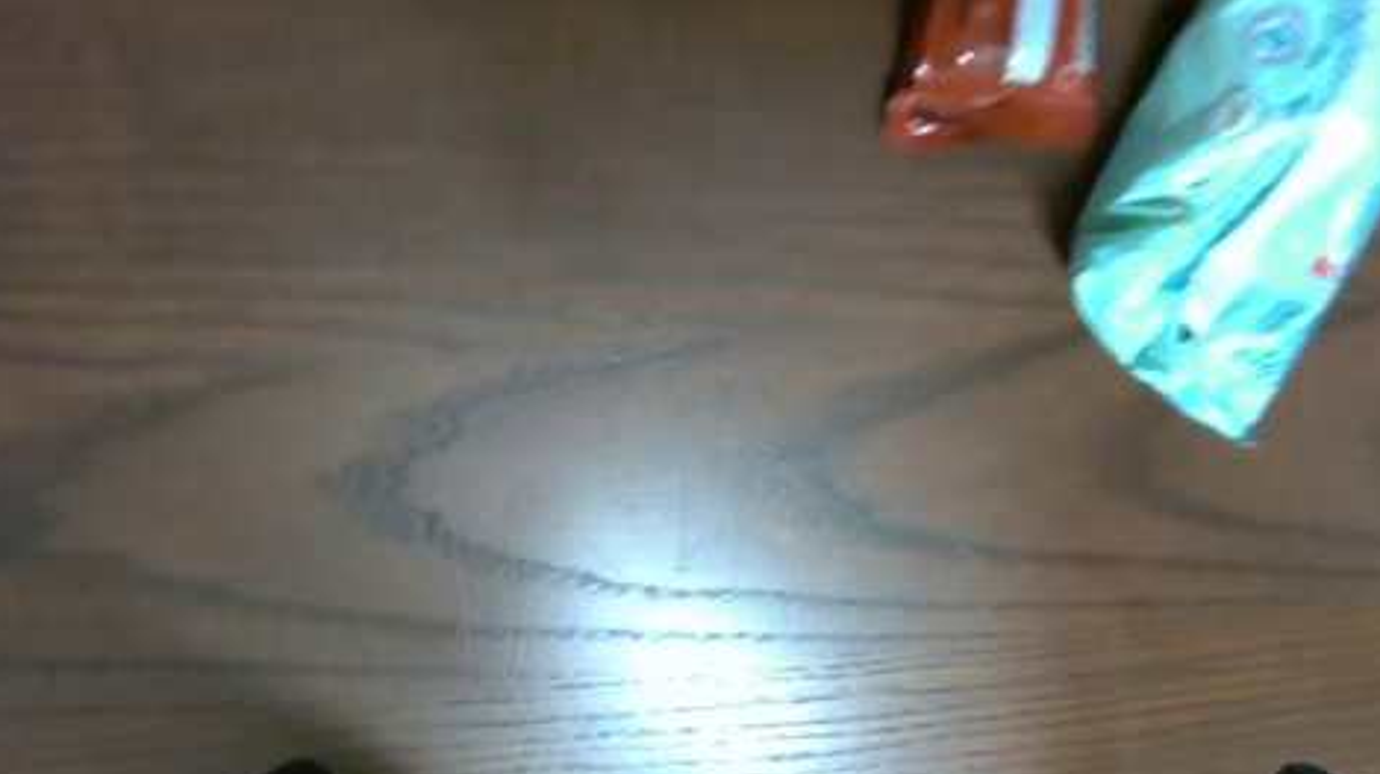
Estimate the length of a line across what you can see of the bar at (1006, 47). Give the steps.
Physical size ≈ 4.6 cm
Edges: (898, 47), (1093, 47)
Size in pixels = 1093 - 898 = 195 px
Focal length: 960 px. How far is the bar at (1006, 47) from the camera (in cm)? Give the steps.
Distance from the camera = focal length × physical size / size in pixels = 960 × 4.6 / 195 = 22.6 cm
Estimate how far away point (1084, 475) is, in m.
0.280
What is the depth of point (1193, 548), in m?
0.293
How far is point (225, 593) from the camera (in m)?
0.250
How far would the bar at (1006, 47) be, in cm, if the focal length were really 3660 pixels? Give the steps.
Distance from the camera = focal length × physical size / size in pixels = 3660 × 4.6 / 195 = 86.3 cm
